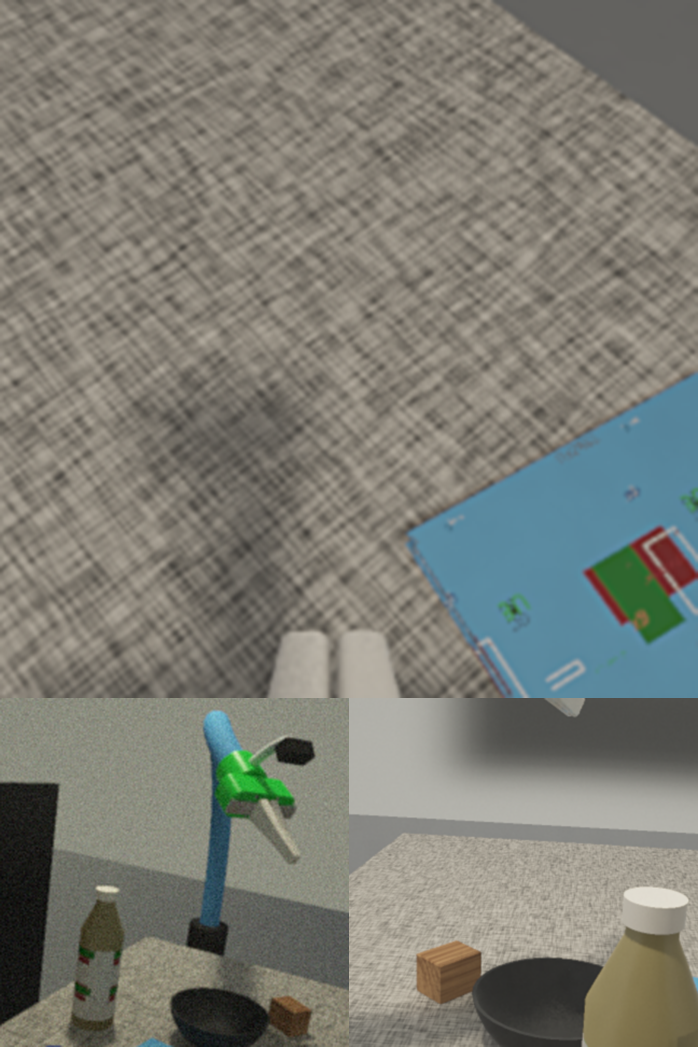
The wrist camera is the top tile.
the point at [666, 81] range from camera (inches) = 65.1
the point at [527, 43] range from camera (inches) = 21.8
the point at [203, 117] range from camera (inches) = 20.6
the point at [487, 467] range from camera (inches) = 16.8
